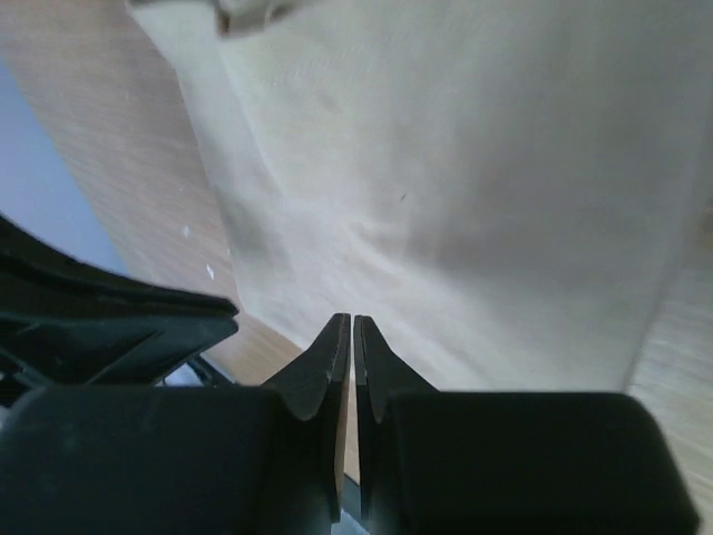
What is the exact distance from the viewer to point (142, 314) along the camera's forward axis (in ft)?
0.680

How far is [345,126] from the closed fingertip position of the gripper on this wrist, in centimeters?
6.7

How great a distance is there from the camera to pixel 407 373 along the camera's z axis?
0.091 meters

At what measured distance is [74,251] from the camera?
2.261 feet

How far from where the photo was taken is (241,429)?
33mm

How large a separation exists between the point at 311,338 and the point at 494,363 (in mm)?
139

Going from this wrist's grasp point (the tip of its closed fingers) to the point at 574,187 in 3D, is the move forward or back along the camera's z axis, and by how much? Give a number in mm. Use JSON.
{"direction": "back", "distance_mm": 35}

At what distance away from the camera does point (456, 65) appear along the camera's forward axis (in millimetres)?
115

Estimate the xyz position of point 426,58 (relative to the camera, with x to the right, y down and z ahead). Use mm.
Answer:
(19, -57, 119)

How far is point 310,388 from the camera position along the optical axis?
0.082 metres

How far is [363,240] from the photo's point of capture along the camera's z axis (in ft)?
0.623

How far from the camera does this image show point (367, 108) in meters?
0.141

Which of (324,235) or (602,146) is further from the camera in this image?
(324,235)

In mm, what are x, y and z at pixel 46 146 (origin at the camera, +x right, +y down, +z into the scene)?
(-444, -171, 614)

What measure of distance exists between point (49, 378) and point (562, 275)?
0.218 meters

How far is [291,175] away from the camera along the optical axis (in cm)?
18.3

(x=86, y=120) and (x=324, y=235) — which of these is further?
(x=86, y=120)

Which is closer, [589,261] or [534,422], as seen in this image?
[534,422]

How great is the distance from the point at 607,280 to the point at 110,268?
2.592 feet

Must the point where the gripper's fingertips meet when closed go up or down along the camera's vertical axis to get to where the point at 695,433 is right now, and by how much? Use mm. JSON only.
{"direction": "down", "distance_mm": 35}

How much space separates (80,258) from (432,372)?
697 millimetres

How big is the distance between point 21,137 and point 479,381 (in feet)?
2.263

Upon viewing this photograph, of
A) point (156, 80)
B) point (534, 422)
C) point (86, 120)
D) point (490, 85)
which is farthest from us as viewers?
point (86, 120)

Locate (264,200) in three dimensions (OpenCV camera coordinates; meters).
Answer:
(-0.049, -0.035, 0.231)

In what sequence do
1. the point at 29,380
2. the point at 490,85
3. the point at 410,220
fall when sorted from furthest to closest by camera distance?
the point at 29,380, the point at 410,220, the point at 490,85

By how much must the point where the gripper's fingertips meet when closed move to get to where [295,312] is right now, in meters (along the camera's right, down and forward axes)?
(-0.037, 0.011, 0.133)

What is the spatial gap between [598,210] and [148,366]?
0.717 feet
